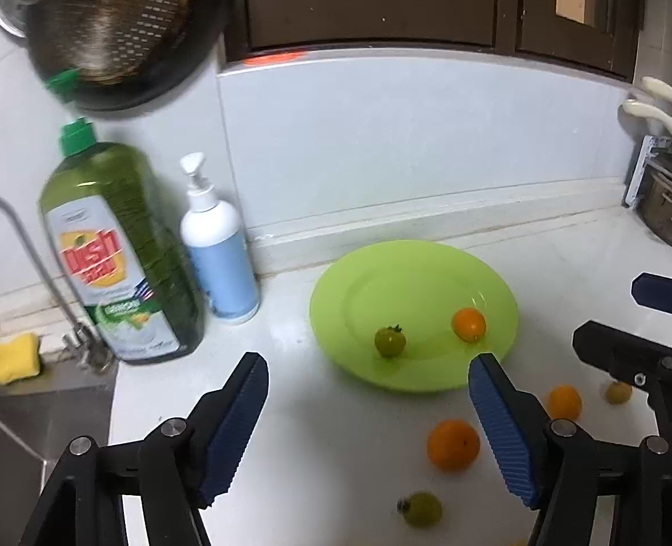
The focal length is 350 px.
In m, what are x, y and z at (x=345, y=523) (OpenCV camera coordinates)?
(0.003, 0.185, 0.212)

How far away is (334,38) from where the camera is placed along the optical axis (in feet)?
1.16

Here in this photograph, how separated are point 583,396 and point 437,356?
157 mm

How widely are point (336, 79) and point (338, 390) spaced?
0.31 metres

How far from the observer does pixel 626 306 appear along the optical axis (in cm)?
34.2

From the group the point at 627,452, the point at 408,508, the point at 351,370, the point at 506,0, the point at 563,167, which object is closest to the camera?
the point at 627,452

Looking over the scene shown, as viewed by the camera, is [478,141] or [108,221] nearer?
[108,221]

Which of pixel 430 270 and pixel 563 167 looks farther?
pixel 563 167

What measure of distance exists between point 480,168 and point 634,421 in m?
0.37

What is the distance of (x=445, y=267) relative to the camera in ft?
1.35

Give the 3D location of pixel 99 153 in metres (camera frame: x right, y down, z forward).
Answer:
(-0.197, -0.095, 0.229)

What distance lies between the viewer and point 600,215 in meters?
0.52

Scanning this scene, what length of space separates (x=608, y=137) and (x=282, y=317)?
0.62 meters

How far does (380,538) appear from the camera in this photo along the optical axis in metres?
0.20

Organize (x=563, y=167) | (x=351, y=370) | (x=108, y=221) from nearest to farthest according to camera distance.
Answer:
(x=108, y=221), (x=351, y=370), (x=563, y=167)

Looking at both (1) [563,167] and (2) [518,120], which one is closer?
(2) [518,120]

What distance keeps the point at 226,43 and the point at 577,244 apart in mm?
567

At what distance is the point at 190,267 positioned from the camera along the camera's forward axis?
353 millimetres

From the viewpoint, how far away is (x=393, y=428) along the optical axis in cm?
27.3

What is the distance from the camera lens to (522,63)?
372 mm

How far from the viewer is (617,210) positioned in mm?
532

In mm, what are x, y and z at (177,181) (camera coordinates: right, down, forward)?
(-177, -100, 352)

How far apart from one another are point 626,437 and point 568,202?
16.56 inches
